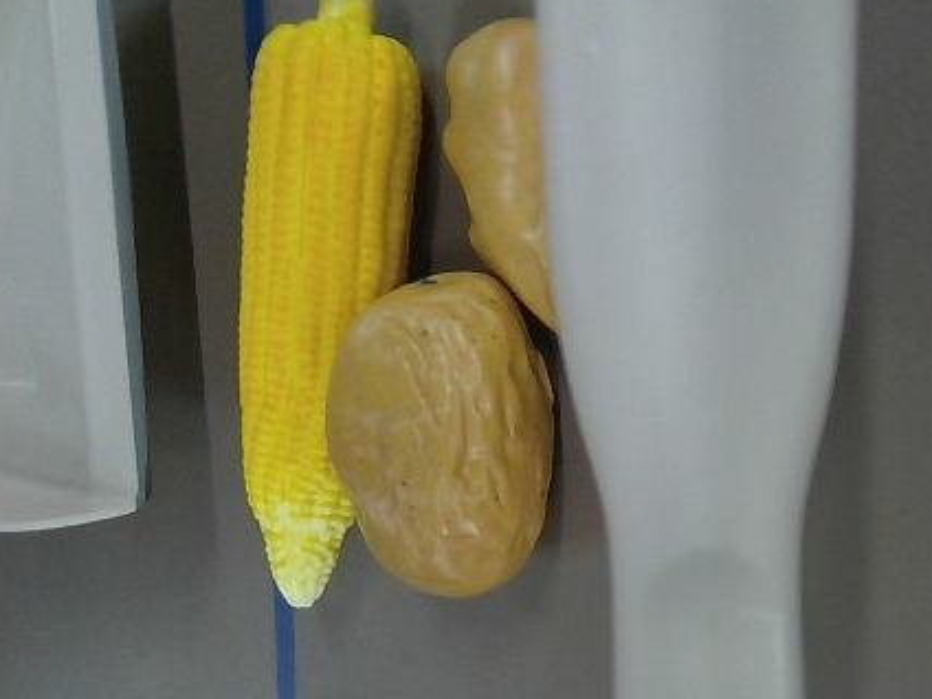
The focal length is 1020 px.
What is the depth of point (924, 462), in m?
0.261
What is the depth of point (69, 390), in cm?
38.7
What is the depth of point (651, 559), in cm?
12.6
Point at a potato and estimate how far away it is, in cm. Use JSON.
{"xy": [440, 418], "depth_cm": 27.2}
